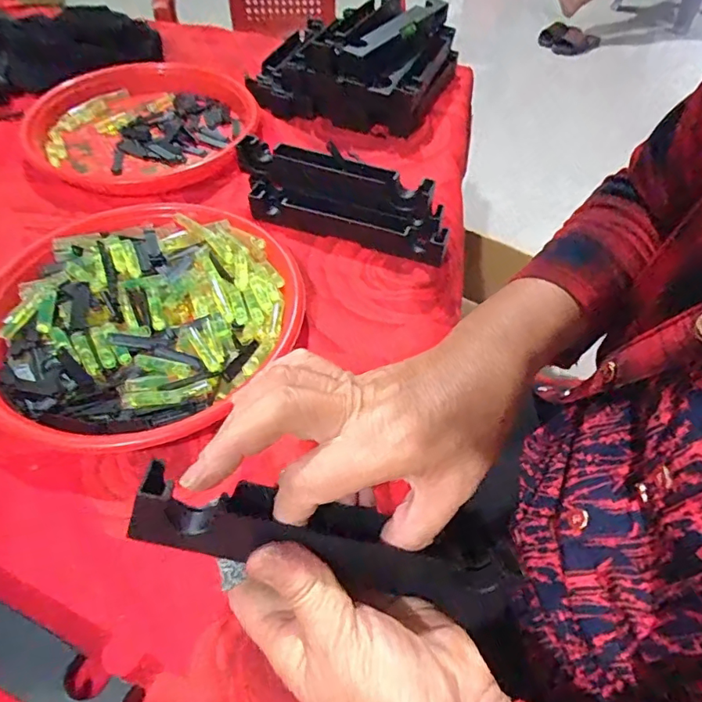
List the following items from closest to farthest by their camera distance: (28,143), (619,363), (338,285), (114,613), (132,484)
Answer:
(619,363), (114,613), (132,484), (338,285), (28,143)

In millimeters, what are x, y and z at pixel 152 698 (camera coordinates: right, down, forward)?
(-108, 189, 283)

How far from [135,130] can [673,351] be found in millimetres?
596

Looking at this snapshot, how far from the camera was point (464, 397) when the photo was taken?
0.807ft

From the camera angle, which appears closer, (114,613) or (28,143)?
(114,613)

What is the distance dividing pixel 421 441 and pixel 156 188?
1.432 feet

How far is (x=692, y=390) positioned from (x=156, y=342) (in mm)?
350

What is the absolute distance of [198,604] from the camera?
1.010 feet

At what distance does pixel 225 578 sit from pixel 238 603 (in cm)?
1.5

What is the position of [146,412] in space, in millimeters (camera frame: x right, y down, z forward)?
(-145, 43, 371)

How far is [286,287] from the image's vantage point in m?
0.443

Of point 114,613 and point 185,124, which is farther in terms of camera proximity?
point 185,124

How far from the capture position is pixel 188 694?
0.284 meters

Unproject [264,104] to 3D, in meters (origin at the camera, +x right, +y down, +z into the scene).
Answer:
(-0.103, -0.295, 0.627)

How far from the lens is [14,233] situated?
503 millimetres

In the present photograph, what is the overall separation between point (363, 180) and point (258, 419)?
322mm

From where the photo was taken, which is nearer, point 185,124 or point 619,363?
point 619,363

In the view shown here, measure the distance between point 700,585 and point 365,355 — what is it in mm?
273

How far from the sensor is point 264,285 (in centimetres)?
44.0

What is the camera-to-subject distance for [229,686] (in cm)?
28.8

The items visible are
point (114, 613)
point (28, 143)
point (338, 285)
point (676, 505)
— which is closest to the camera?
point (676, 505)

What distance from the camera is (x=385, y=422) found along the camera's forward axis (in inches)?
9.20

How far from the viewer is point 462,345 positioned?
280 mm
